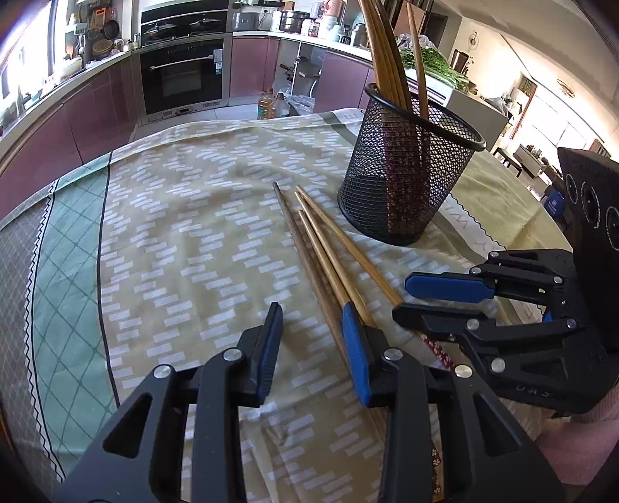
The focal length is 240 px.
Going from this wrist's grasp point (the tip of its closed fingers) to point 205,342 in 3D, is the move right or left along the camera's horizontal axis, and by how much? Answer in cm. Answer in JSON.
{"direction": "left", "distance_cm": 5.6}

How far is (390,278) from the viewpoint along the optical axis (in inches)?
6.14

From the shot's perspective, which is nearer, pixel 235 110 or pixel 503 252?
pixel 503 252

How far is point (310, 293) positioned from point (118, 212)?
0.550 feet

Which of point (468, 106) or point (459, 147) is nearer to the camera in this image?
point (459, 147)

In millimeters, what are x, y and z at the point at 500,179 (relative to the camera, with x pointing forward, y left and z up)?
(320, -343, 129)

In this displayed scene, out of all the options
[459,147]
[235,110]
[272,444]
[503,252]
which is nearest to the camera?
[272,444]

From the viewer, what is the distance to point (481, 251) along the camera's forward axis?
0.626 feet

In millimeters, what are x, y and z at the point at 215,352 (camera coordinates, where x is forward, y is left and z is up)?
(109, 50, -54)

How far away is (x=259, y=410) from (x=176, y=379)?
0.051 meters

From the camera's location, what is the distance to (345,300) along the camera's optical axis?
136mm

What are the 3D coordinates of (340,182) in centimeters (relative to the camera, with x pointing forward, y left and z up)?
(21.0, -2.6, 6.2)

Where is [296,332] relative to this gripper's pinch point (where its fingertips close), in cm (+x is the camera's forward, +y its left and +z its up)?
(-0.5, 0.8, -1.0)

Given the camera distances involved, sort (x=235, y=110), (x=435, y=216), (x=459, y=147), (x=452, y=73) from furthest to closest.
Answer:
(x=235, y=110) → (x=452, y=73) → (x=435, y=216) → (x=459, y=147)

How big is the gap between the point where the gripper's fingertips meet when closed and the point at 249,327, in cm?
3.5

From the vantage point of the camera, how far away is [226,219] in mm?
163

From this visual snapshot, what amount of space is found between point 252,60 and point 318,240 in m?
2.357

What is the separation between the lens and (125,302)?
0.111 m

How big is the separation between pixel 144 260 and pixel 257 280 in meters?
0.080

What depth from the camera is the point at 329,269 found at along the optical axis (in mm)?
148

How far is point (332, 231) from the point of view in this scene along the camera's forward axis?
0.171 meters

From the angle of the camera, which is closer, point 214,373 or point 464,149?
point 214,373

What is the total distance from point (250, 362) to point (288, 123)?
278 mm

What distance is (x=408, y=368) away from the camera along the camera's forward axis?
6.9 cm

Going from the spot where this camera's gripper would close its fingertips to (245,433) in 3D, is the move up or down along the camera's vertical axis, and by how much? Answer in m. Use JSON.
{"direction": "down", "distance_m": 0.054}

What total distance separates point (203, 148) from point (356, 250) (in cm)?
17.9

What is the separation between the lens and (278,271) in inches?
5.74
